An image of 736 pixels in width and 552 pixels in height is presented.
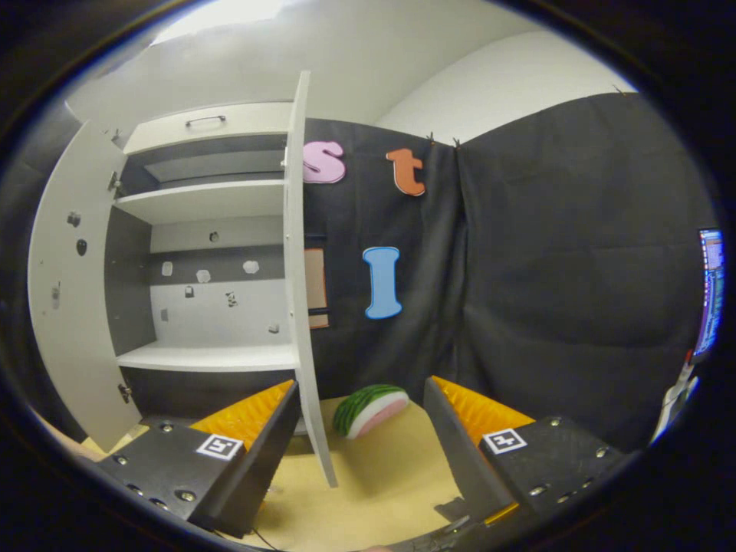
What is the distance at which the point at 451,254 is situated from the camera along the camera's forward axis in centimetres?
103.8

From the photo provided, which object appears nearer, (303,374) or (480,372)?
(303,374)

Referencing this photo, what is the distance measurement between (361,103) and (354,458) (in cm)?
275.9

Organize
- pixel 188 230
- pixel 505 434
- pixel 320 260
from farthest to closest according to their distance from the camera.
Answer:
1. pixel 320 260
2. pixel 188 230
3. pixel 505 434

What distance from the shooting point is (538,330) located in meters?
0.774

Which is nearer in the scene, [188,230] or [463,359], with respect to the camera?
[188,230]

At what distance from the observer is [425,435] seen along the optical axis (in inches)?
24.14

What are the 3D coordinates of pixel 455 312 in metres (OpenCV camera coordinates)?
(0.389, 0.182, 1.034)

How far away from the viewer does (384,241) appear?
0.918m

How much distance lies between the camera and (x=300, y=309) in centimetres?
25.0

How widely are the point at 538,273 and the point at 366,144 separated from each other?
3.044 ft

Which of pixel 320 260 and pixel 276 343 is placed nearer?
pixel 276 343

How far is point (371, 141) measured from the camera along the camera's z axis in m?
0.939

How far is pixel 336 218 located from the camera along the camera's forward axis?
0.855 m

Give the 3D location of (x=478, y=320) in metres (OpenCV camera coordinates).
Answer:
(0.488, 0.217, 0.992)

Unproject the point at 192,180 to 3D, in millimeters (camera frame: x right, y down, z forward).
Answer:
(-588, -374, 612)

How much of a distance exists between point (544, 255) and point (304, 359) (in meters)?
0.932

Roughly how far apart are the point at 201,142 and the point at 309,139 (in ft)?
1.637

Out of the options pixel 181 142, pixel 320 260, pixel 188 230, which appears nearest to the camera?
pixel 181 142

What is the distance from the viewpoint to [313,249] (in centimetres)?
81.6

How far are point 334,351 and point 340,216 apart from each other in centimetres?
55.1

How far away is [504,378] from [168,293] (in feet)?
4.296

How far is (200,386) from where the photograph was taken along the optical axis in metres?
0.602
